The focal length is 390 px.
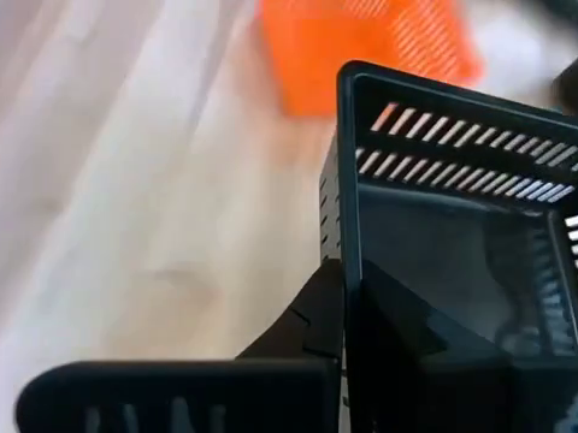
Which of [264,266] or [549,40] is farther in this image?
[549,40]

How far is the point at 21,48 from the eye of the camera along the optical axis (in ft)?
0.736

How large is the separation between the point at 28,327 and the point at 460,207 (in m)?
0.207

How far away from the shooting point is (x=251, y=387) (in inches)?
1.41

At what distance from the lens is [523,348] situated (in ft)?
0.531

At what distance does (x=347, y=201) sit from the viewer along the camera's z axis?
0.104 meters

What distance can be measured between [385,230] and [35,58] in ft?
0.691

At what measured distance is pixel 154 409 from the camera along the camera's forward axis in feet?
0.121

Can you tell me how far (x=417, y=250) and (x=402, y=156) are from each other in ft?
0.132

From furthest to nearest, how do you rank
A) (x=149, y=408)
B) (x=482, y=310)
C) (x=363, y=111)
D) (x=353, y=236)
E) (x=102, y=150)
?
1. (x=102, y=150)
2. (x=482, y=310)
3. (x=363, y=111)
4. (x=353, y=236)
5. (x=149, y=408)

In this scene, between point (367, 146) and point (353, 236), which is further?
point (367, 146)

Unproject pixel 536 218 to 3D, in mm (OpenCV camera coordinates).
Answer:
(126, 1, 191)

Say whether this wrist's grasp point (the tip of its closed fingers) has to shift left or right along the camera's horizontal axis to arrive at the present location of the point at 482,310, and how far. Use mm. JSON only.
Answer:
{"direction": "right", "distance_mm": 64}

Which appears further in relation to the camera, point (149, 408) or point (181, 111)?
point (181, 111)

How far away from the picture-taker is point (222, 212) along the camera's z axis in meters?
0.237

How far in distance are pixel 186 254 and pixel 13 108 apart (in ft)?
0.379

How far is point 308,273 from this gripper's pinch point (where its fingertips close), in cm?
13.8

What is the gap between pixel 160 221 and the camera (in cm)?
22.3

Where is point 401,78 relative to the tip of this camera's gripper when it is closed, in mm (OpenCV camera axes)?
(19, -64, 21)

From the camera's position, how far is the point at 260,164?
0.255 meters

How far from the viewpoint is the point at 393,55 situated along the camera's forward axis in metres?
0.323

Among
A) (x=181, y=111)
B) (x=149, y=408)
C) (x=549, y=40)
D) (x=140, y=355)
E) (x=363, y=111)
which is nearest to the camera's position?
(x=149, y=408)

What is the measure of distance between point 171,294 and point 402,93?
15.4 centimetres

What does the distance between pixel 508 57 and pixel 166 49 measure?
336 millimetres

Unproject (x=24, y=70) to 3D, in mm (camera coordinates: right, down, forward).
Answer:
(-141, -79, 221)

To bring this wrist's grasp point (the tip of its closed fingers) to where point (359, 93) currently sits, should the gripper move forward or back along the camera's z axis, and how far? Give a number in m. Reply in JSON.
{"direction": "forward", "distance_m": 0.023}

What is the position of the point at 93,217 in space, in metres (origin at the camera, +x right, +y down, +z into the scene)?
(-0.101, 0.000, 0.212)
